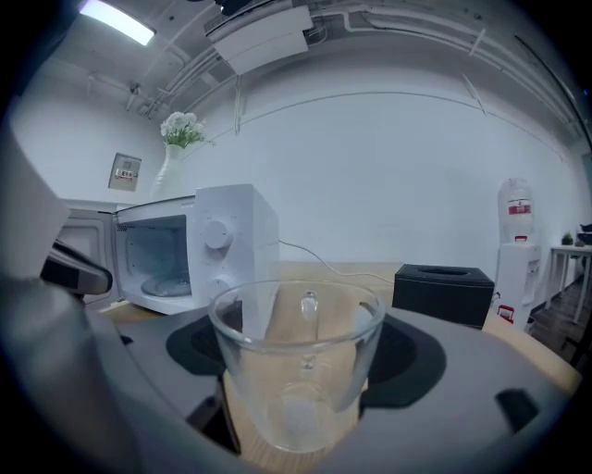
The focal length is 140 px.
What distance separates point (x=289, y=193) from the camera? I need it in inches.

40.9 inches.

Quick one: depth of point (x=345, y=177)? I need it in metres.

0.909 metres.

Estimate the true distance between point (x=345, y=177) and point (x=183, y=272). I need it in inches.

41.5 inches.

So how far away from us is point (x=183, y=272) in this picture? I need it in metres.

0.430 metres.

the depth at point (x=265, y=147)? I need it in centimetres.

111.9 centimetres.

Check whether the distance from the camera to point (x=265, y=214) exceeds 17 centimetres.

Yes.

